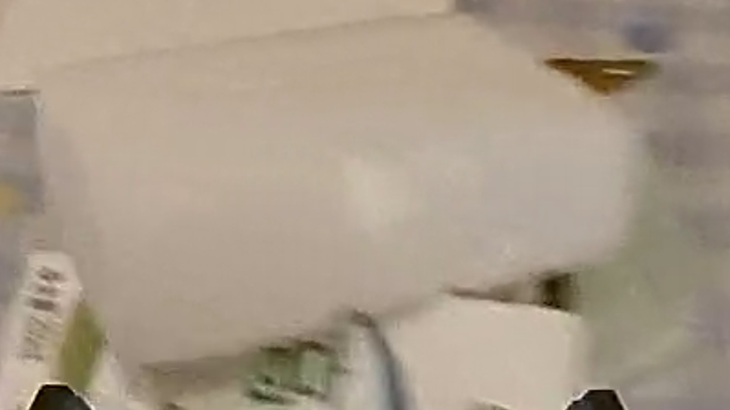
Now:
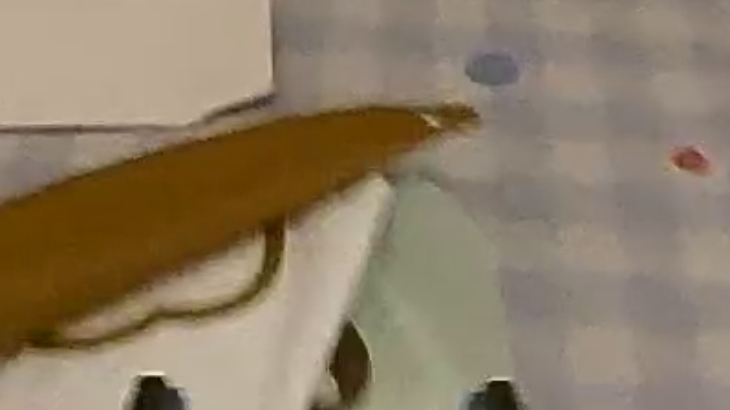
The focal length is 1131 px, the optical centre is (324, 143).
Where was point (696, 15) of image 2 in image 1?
out of view
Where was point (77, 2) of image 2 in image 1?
out of view
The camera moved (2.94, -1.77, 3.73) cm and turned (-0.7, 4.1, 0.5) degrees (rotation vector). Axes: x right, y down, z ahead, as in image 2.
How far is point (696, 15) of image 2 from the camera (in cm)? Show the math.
In image 1: out of view, so can't triangulate
Depth ≈ 33.1 cm
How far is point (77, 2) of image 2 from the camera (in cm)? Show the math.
In image 1: out of view, so can't triangulate
Depth ≈ 33.1 cm
